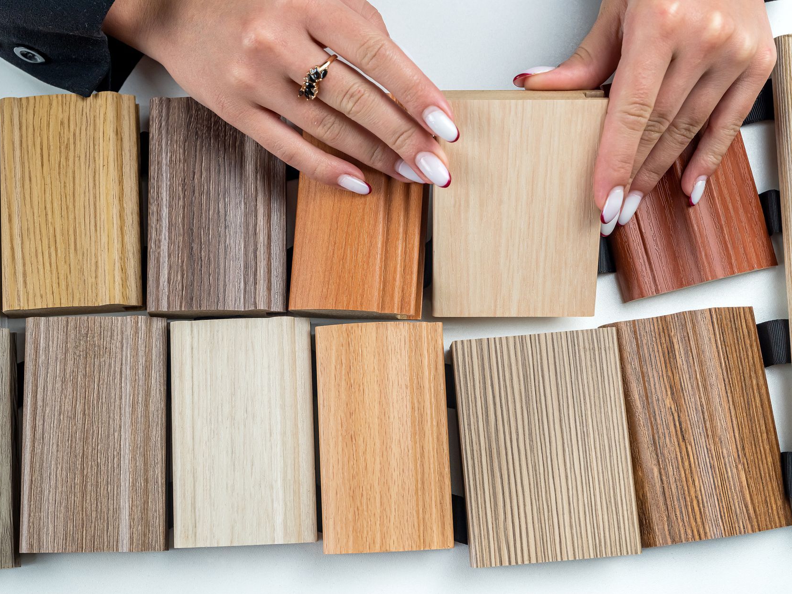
- What's the grasp width for the cream wood sample @ (243, 433)? Measure in cm.
- 6.2 cm
- How much does the cream wood sample @ (243, 433) measure along its longest side? Measure in cm.
- 9.8 cm
- Please tell me how long the dark grained wood sample @ (93, 435) is. Measure in cm.
- 10.3 cm
- How much distance lies between the cream wood sample @ (243, 433) and the dark grained wood sample @ (93, 435), point to point? Measure in cm.
- 6.6 cm
